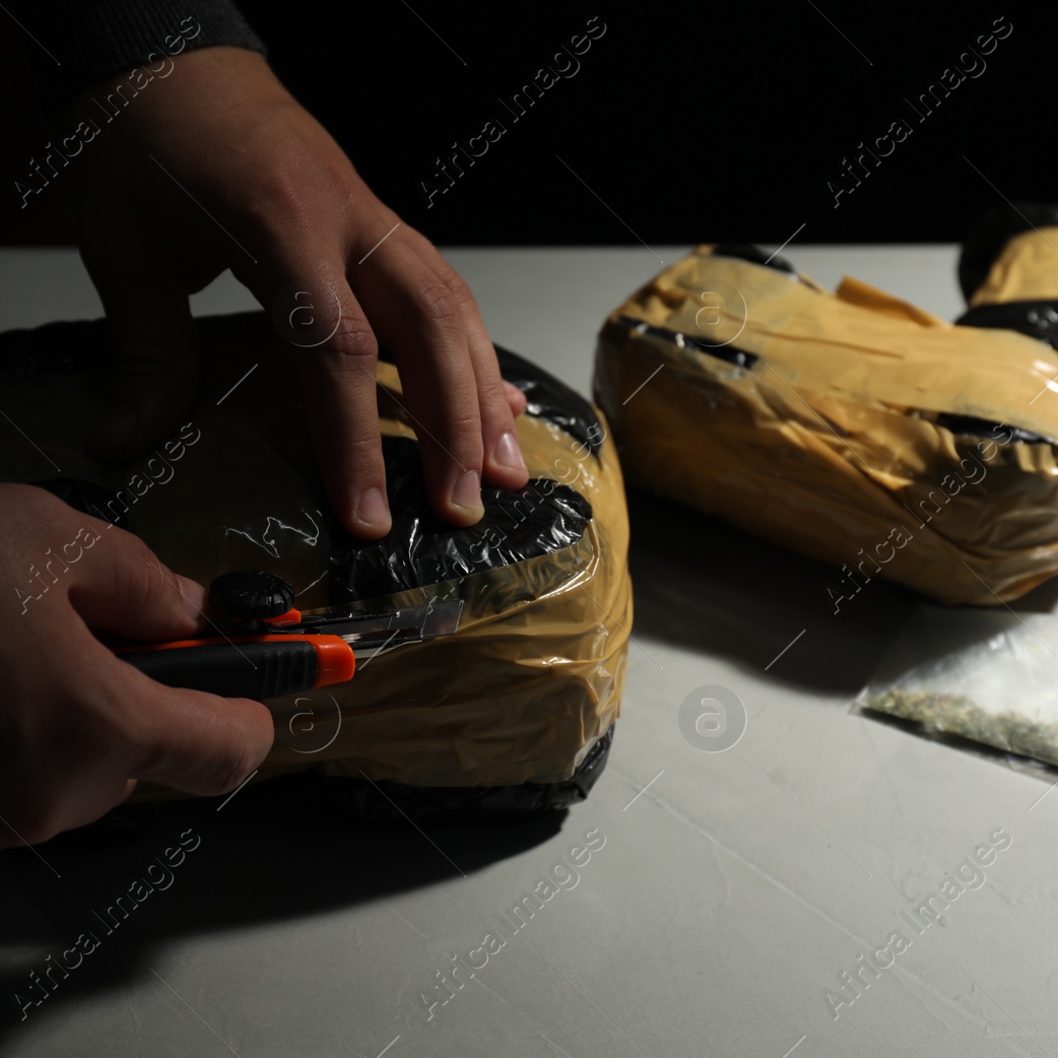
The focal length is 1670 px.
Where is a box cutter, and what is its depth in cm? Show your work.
Pixel: (282, 641)
Endpoints: (120, 657), (458, 621)
Size in pixels = sqrt((458 - 120)^2 + (657 - 621)^2) = 340 px
Real size: about 9.6 cm
Distance from the camera = focal length * real size / size in pixels = 1670 * 9.6 / 340 = 47.2 cm
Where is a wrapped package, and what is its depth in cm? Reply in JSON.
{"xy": [284, 522], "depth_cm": 50.1}
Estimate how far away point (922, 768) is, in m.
0.59
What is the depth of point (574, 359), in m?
0.79
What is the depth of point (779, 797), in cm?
57.4
